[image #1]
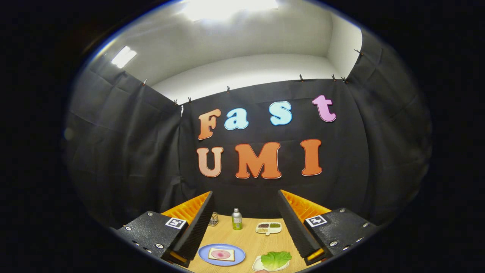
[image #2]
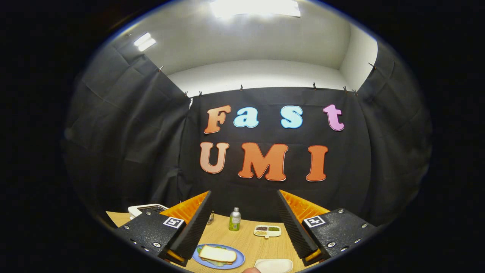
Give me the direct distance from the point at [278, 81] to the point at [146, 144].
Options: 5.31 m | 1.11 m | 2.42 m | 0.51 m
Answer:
2.42 m
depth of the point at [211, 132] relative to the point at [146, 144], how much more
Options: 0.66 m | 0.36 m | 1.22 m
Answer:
0.36 m
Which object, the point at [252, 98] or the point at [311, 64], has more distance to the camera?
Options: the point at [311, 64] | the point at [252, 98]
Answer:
the point at [311, 64]
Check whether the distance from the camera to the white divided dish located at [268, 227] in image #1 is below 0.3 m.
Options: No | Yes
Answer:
No
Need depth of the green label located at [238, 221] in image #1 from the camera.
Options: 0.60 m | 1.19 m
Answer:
0.60 m
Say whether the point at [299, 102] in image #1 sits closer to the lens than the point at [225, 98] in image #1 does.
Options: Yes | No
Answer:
Yes
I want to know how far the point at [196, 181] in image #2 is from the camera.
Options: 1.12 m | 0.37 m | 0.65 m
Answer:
1.12 m
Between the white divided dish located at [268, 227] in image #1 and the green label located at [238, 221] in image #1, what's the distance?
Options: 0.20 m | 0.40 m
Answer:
0.20 m
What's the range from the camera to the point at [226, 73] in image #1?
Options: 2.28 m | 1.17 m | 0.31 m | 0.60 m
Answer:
2.28 m
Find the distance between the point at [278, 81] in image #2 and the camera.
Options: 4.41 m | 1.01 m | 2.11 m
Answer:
2.11 m
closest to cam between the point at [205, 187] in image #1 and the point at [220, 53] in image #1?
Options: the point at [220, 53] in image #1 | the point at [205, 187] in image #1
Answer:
the point at [205, 187] in image #1
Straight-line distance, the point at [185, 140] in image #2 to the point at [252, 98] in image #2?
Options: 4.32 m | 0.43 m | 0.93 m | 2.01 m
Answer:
0.93 m
